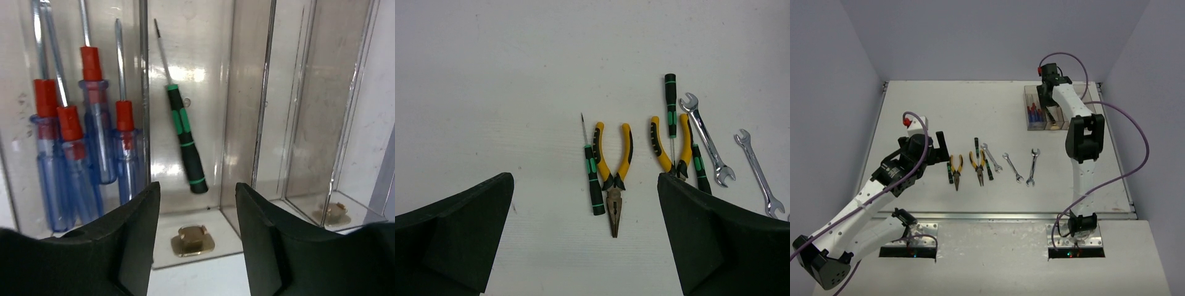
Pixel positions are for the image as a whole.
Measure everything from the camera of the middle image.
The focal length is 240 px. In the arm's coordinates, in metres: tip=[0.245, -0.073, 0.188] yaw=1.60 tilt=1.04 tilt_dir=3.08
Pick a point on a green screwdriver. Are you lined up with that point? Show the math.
Green screwdriver: pixel (592, 181)
Going straight down, the gripper lands at: (571, 183)
Offset right in the image ~ 0.029 m
Offset up in the image ~ 0.001 m
Image right, in the arm's axes = (cos(yaw), sin(yaw)) = (cos(1.60), sin(1.60)) = (-0.029, 1.000)
Image up, in the arm's axes = (-sin(yaw), cos(yaw)) = (-1.000, -0.029)
Move = offset right * image right + offset up * image up = 0.029 * (-0.029, 1.000) + 0.001 * (-1.000, -0.029) = (-0.002, 0.029) m
New position = tip + move = (0.245, -0.073) + (-0.002, 0.029) = (0.243, -0.044) m
Length of the move = sqrt((-0.002)**2 + 0.029**2) = 0.029 m
Lined up (within 0.02 m)? 0.029 >= 0.02, so no
